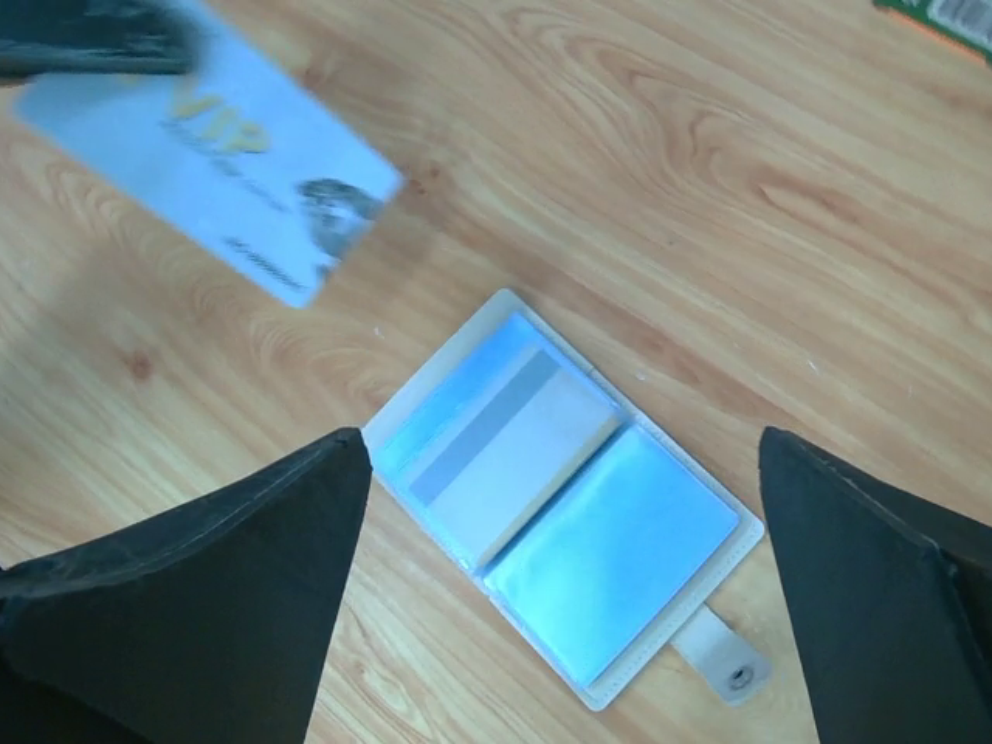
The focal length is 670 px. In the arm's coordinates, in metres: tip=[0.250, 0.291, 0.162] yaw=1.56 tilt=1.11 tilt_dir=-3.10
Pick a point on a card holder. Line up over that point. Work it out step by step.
Card holder: pixel (563, 499)
Where the gripper would land: (591, 485)
Error right in the picture ≈ -0.012 m
Error up in the picture ≈ -0.005 m
Picture right, in the arm's axes = (cos(yaw), sin(yaw)) = (cos(1.56), sin(1.56)) = (0.011, 1.000)
Picture up, in the arm's axes = (-sin(yaw), cos(yaw)) = (-1.000, 0.011)
Move = error right · picture right + error up · picture up = -0.012 · (0.011, 1.000) + (-0.005) · (-1.000, 0.011) = (0.005, -0.012) m
Target = tip + move = (0.250, 0.291) + (0.005, -0.012) = (0.255, 0.279) m
Length of the move = √(0.005² + (-0.012)²) = 0.013 m
Lined up already (within 0.02 m)? 0.013 < 0.02, so yes
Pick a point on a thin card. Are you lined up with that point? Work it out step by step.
Thin card: pixel (216, 143)
Where the gripper would land: (591, 485)
Error right in the picture ≈ -0.093 m
Error up in the picture ≈ 0.088 m
Picture right, in the arm's axes = (cos(yaw), sin(yaw)) = (cos(1.56), sin(1.56)) = (0.011, 1.000)
Picture up, in the arm's axes = (-sin(yaw), cos(yaw)) = (-1.000, 0.011)
Move = error right · picture right + error up · picture up = -0.093 · (0.011, 1.000) + 0.088 · (-1.000, 0.011) = (-0.089, -0.092) m
Target = tip + move = (0.250, 0.291) + (-0.089, -0.092) = (0.161, 0.199) m
Length of the move = √((-0.089)² + (-0.092)²) = 0.128 m
Lined up (within 0.02 m)? 0.128 ≥ 0.02, so no
